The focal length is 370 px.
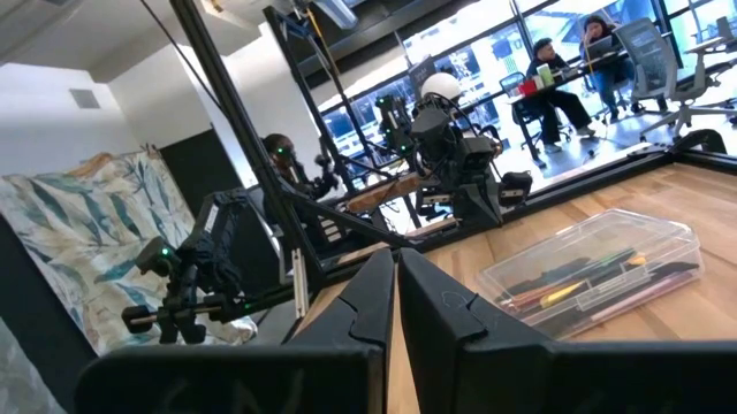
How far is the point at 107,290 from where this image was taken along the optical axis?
2.481 m

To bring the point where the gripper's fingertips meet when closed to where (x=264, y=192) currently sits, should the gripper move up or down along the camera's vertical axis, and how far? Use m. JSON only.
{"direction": "up", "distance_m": 0.050}

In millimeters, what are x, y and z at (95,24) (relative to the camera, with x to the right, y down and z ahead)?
(-2102, -1417, 2869)

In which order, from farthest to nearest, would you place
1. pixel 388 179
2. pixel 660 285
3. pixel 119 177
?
pixel 119 177 > pixel 388 179 > pixel 660 285

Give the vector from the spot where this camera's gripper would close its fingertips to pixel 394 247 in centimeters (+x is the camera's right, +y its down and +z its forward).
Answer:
(4.9, 6.8, 69.8)

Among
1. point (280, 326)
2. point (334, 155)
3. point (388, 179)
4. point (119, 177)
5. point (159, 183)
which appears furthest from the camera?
point (159, 183)

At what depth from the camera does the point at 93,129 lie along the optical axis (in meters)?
3.162

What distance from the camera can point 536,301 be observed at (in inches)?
17.44

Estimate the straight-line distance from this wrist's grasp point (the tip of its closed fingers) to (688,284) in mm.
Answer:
406

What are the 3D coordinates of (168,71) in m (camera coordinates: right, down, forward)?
(-1.787, -1.226, 3.358)

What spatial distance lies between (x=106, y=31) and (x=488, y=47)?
3487 mm

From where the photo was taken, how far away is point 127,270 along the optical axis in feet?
8.643

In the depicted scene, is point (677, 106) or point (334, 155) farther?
point (677, 106)

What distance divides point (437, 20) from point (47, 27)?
10.798ft

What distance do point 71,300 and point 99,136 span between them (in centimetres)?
155.8

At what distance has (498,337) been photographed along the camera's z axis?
0.198ft

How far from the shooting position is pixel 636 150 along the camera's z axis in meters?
0.751

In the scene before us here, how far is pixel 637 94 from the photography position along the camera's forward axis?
3121 mm

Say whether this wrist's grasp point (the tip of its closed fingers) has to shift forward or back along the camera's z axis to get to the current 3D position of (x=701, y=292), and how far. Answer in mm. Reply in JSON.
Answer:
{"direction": "forward", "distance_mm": 240}

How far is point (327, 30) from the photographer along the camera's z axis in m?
4.042

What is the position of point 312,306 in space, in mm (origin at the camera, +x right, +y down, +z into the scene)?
(-112, 205, 776)

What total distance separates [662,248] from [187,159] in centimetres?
344.7

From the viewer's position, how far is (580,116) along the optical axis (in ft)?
12.462

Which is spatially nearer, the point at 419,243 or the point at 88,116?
the point at 419,243

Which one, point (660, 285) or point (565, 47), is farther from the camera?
point (565, 47)

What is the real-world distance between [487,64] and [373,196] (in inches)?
107.90

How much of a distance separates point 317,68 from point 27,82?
2261 mm
